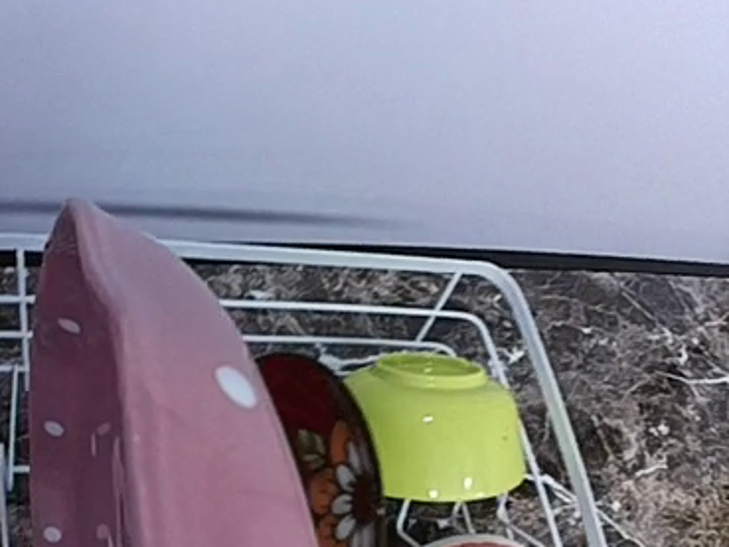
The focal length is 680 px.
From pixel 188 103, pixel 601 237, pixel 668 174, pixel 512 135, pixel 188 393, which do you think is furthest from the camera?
pixel 601 237

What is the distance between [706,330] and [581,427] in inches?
10.26

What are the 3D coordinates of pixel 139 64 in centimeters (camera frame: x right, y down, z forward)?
(-12.6, -12.3, 36.3)

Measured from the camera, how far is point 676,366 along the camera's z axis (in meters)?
0.606

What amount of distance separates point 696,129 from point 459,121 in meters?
0.253

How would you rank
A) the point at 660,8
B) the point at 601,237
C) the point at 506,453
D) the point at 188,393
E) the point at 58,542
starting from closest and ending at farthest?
the point at 188,393, the point at 58,542, the point at 506,453, the point at 660,8, the point at 601,237

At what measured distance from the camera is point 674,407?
569 mm

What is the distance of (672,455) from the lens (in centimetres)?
53.0

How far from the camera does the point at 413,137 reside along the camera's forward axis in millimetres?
481

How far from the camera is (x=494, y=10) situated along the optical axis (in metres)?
0.409

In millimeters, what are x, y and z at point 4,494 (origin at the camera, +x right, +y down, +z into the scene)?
(-192, 118, 314)

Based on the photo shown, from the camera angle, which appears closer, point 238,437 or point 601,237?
point 238,437

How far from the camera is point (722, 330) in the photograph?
0.681 m

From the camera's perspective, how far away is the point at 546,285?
0.600m

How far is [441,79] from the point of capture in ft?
1.456

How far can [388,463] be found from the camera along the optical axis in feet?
0.989

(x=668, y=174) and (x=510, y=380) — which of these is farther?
(x=668, y=174)

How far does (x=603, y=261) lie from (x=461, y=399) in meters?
0.412

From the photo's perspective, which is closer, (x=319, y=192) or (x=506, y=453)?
(x=506, y=453)

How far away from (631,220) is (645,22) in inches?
9.99

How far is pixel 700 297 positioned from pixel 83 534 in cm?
71.0

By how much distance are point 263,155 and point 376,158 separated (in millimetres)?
85

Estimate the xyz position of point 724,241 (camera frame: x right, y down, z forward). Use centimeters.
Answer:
(44.9, -4.7, 76.8)
